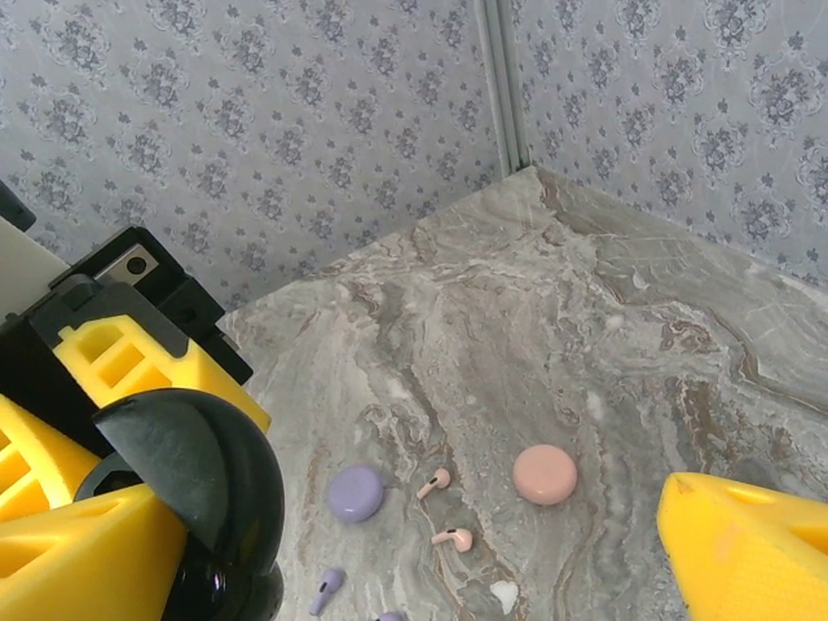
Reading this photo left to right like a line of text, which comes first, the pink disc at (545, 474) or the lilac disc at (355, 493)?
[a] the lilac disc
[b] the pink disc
a
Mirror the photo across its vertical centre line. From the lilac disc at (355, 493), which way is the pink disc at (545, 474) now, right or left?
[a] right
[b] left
b
